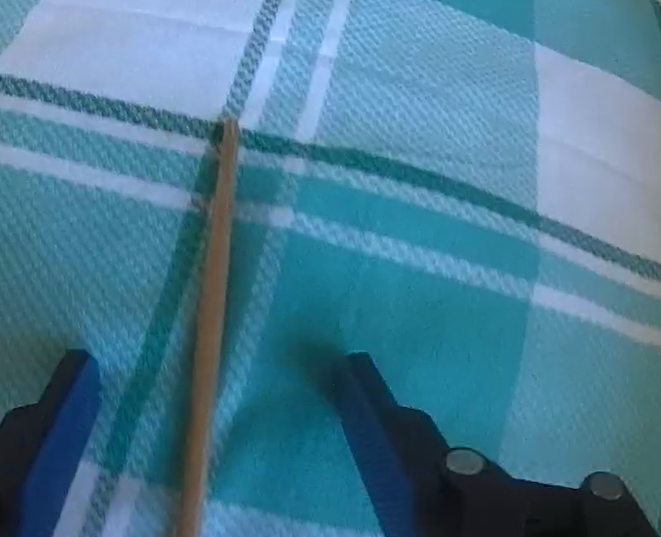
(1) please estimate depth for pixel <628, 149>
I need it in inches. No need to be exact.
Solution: 7in.
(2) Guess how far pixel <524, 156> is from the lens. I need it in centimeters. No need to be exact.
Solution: 16cm.
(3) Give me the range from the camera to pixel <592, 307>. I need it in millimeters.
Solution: 148mm.
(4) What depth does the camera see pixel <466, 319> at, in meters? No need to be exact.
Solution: 0.14m.
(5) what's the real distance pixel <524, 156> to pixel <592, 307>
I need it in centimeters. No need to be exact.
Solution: 5cm.
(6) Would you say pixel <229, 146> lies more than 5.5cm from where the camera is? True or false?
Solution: True.
